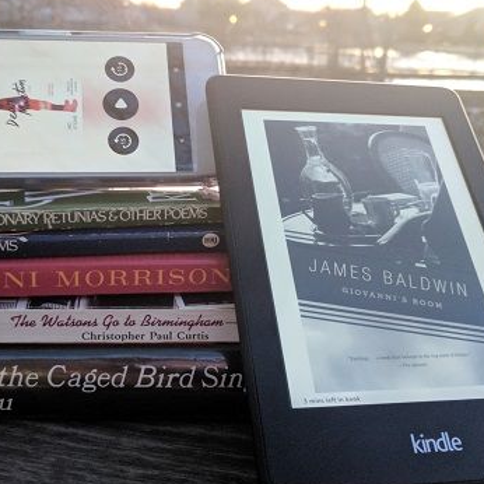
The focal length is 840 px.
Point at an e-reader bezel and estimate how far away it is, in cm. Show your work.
Pixel: (388, 428)
Edge pixels: (228, 76), (472, 483)
Size in pixels = sqrt((472 - 228)**2 + (483 - 76)**2) = 475 px
Real size ~ 17.2 cm
Depth = focal length * real size / size in pixels = 840 * 17.2 / 475 = 30.4 cm
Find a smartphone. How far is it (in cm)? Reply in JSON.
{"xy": [39, 107], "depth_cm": 38.0}
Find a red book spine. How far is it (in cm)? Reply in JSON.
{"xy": [30, 279], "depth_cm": 33.4}
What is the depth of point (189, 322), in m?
0.335
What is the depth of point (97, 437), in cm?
32.6
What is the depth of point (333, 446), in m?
0.290
